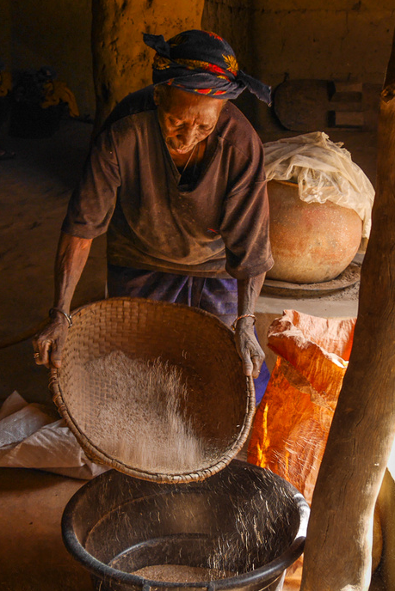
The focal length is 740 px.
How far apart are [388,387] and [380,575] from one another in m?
0.97

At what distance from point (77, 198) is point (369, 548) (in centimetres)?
126

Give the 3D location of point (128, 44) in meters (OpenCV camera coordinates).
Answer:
(-0.33, -1.21, 3.53)

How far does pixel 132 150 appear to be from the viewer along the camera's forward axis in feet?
7.06

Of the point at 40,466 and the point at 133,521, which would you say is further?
the point at 40,466

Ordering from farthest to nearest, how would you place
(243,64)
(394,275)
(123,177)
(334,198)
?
(243,64) > (334,198) > (123,177) > (394,275)

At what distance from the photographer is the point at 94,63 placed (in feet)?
12.0

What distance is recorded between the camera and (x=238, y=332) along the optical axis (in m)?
2.14

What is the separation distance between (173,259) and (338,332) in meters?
0.76

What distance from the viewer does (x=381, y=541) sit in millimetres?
2443

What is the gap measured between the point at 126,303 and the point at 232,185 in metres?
0.48

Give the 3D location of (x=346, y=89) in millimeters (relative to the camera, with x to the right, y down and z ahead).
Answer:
(1300, -1800, 6449)

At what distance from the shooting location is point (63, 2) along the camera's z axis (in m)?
7.58

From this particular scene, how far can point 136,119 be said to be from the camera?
2.12 meters

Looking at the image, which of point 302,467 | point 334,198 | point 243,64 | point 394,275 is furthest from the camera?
point 243,64

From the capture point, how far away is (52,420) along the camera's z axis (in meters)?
3.12

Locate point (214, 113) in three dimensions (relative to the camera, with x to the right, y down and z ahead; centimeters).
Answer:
(5, -49, 197)

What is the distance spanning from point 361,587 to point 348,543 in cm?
14

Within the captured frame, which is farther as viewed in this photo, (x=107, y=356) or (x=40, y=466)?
(x=40, y=466)

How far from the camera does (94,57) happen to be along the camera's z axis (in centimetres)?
368

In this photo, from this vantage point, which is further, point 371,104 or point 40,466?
point 371,104

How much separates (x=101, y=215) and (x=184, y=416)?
2.17 feet

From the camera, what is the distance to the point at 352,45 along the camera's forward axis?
6.34 m
